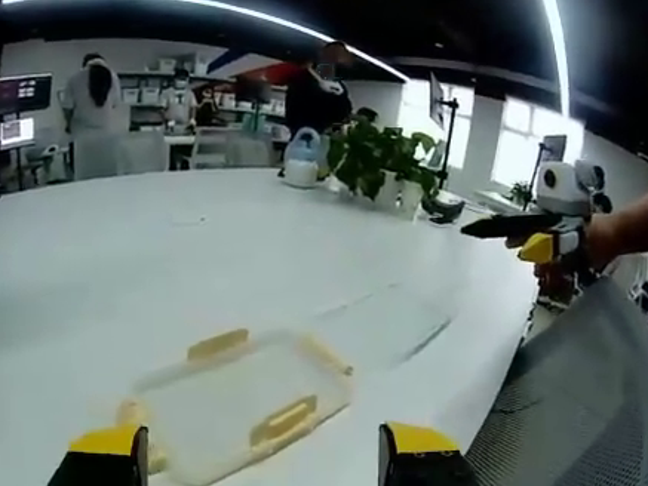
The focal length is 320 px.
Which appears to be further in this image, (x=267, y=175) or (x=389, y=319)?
(x=267, y=175)

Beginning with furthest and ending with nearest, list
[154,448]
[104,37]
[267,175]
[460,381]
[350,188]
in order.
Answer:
[104,37] → [267,175] → [350,188] → [460,381] → [154,448]

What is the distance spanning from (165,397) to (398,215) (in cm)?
86.9

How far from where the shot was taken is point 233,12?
3.96 meters

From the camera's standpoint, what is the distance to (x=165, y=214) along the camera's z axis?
611 mm

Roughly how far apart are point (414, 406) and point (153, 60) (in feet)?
20.18

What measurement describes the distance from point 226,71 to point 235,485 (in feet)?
20.60

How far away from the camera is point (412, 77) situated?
18.918 ft

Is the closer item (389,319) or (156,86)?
(389,319)

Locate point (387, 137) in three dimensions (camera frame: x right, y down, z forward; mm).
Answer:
(201, -326, 917)

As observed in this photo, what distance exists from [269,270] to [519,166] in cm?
578.7

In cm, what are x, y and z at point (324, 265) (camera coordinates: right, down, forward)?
(0.0, 3.7, 50.4)

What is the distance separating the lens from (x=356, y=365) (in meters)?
0.30

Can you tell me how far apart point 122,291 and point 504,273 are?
779 millimetres

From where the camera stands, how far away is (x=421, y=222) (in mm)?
945

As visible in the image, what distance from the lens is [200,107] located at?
428.4 centimetres

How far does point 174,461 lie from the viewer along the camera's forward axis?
155 millimetres

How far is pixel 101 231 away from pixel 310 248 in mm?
394

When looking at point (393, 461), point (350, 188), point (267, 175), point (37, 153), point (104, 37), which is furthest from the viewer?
point (104, 37)

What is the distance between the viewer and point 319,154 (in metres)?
1.07

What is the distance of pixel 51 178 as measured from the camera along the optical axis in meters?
2.06

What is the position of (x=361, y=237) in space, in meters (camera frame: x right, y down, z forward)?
(0.080, -0.012, 0.681)
